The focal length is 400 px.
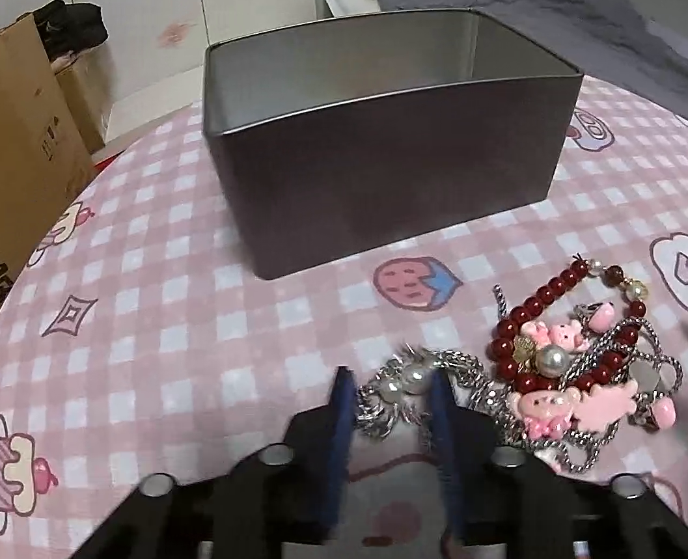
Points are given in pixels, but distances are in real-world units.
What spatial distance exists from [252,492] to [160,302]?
110 mm

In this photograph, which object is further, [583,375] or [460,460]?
[583,375]

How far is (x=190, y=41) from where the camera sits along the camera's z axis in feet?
3.458

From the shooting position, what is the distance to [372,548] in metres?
0.096

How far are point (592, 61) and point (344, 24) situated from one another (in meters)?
0.904

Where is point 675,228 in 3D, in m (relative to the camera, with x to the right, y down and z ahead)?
(0.171, -0.027, 0.156)

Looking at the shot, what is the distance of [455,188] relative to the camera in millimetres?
150

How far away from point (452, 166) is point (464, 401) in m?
0.083

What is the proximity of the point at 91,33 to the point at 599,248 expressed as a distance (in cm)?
117.0

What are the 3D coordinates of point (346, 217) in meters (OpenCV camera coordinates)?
(0.001, -0.022, 0.145)

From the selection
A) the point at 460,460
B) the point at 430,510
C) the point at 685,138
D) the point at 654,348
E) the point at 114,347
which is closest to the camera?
the point at 460,460

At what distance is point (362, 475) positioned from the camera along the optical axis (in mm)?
110

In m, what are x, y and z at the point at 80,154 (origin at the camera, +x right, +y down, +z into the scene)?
(-0.605, -0.277, 0.738)

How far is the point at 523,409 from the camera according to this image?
0.109 m

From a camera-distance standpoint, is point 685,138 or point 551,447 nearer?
point 551,447

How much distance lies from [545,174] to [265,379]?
0.144 meters

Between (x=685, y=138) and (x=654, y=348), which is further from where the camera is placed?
(x=685, y=138)

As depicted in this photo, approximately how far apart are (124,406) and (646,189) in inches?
10.75

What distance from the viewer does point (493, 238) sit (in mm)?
161

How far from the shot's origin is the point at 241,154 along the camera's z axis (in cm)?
11.2

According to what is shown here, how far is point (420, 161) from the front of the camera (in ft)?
0.439

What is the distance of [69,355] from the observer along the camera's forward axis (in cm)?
14.2

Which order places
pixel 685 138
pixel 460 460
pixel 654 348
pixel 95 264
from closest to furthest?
1. pixel 460 460
2. pixel 654 348
3. pixel 95 264
4. pixel 685 138
